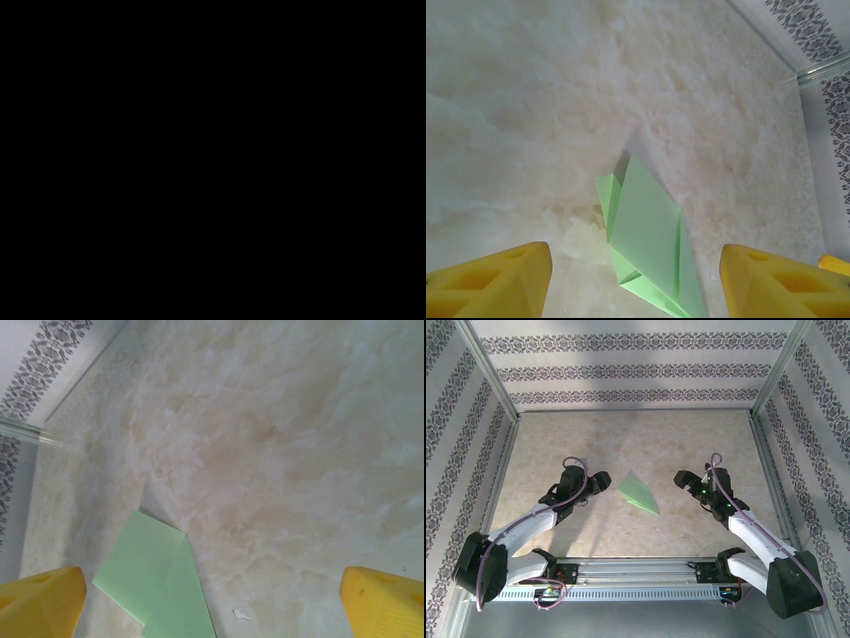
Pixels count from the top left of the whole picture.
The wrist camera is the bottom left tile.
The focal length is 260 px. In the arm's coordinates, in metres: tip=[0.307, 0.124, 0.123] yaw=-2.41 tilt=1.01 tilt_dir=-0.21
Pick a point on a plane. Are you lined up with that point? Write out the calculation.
Plane: pixel (155, 582)
Where the gripper would land, going straight down: (327, 570)
Offset right in the picture ≈ -0.172 m
Offset up in the picture ≈ -0.014 m
Picture right, in the arm's axes = (cos(yaw), sin(yaw)) = (cos(-2.41), sin(-2.41)) = (-0.744, -0.668)
Picture up, in the arm's axes = (-sin(yaw), cos(yaw)) = (0.668, -0.744)
Move = offset right * picture right + offset up * picture up = -0.172 * (-0.744, -0.668) + (-0.014) * (0.668, -0.744) = (0.119, 0.125) m
New position = tip + move = (0.307, 0.124) + (0.119, 0.125) = (0.426, 0.249) m
Length of the move = sqrt(0.119^2 + 0.125^2) = 0.173 m
Lined up (within 0.02 m)? 0.173 >= 0.02, so no
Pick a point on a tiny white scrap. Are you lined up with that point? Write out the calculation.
Tiny white scrap: pixel (239, 613)
Where the gripper would land, going straight down: (327, 570)
Offset right in the picture ≈ -0.075 m
Offset up in the picture ≈ -0.034 m
Picture right, in the arm's axes = (cos(yaw), sin(yaw)) = (cos(-2.41), sin(-2.41)) = (-0.744, -0.668)
Picture up, in the arm's axes = (-sin(yaw), cos(yaw)) = (0.668, -0.744)
Move = offset right * picture right + offset up * picture up = -0.075 * (-0.744, -0.668) + (-0.034) * (0.668, -0.744) = (0.033, 0.075) m
New position = tip + move = (0.307, 0.124) + (0.033, 0.075) = (0.340, 0.199) m
Length of the move = sqrt(0.033^2 + 0.075^2) = 0.082 m
Lined up (within 0.02 m)? 0.082 >= 0.02, so no
